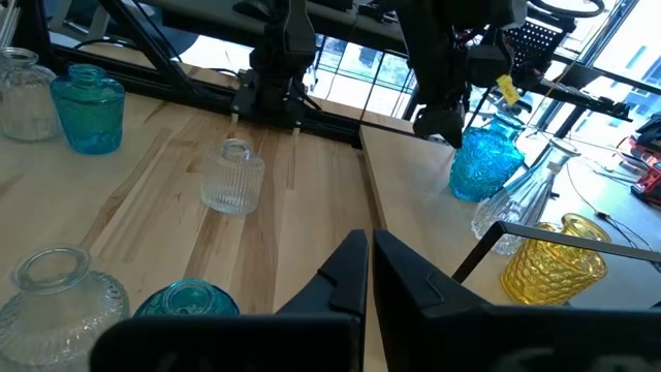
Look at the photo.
At full length, the blue vase at x=88, y=94 measures close to 103 mm.
The depth of the amber vase at x=552, y=270 is 325 mm.
The blue vase at x=88, y=94 lies at roughly 370 mm from the camera.
